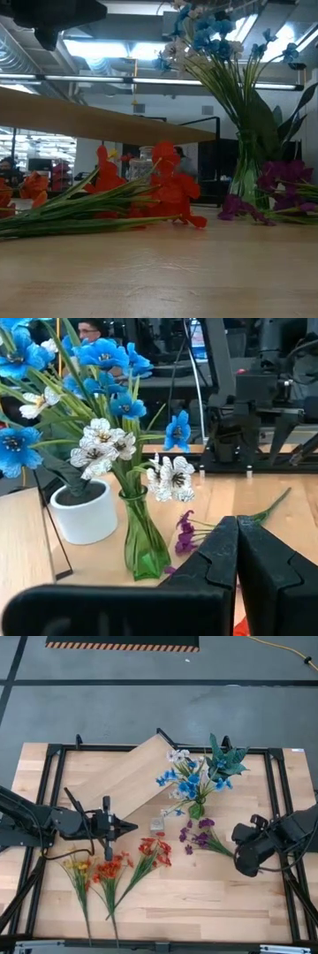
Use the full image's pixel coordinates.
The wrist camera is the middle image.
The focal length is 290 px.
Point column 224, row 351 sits 0.57m from the camera.
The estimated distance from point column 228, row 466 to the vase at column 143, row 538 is 0.32m.
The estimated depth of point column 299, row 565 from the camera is 0.06m.
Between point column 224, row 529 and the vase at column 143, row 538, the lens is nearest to point column 224, row 529.
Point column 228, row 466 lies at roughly 0.65m from the camera.
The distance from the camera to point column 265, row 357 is 0.38m.
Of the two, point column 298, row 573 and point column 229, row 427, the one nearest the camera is point column 298, row 573.
